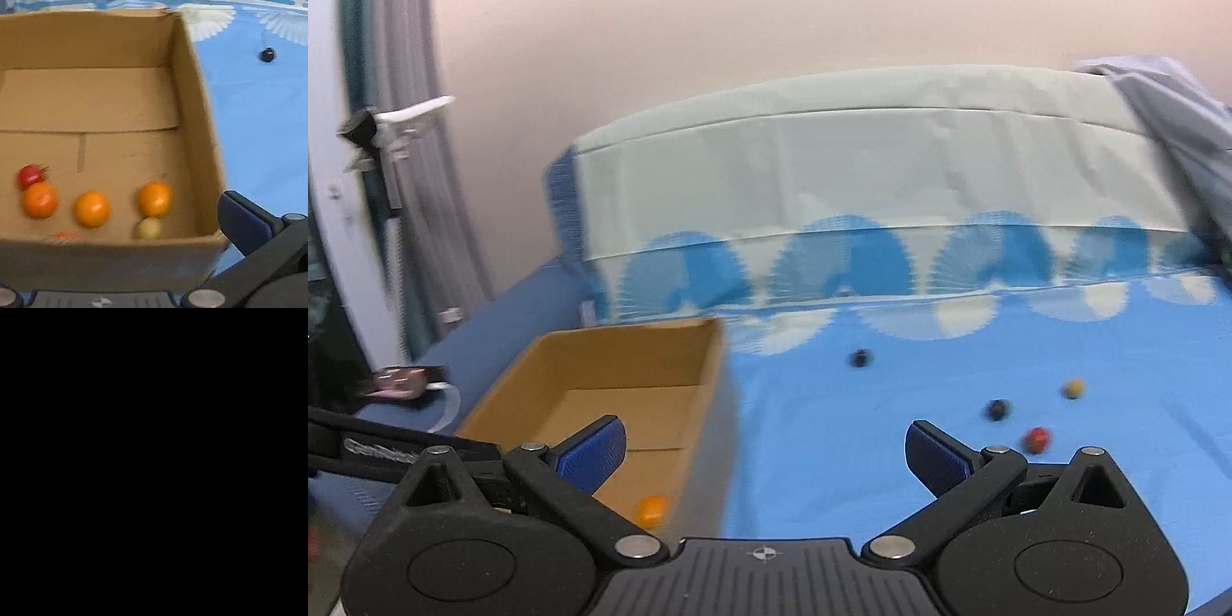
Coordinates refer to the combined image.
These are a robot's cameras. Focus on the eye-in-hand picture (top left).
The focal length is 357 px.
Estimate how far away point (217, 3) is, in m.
0.683
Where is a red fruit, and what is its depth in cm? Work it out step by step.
Location: (31, 175)
Opposite edges: (16, 182), (43, 169)
Span in pixels = sqrt((43 - 16)^2 + (182 - 169)^2) = 30 px
Real span: about 3.5 cm
Distance = focal length * real span / span in pixels = 357 * 3.5 / 30 = 41.6 cm
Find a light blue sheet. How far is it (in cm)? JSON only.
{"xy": [306, 147], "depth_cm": 45.4}
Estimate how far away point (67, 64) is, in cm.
55.3
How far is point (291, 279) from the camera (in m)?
0.061
